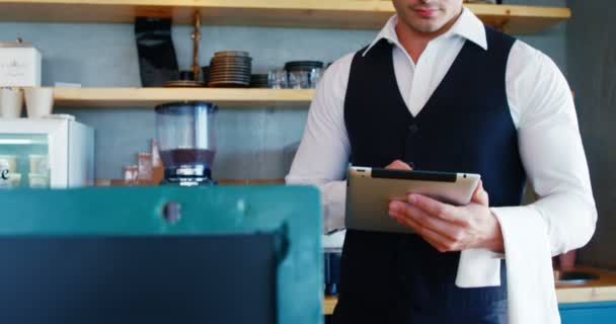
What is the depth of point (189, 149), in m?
2.902
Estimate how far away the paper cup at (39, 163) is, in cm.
264.6
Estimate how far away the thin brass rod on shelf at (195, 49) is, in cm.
292.6
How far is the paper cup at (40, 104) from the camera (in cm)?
266.6
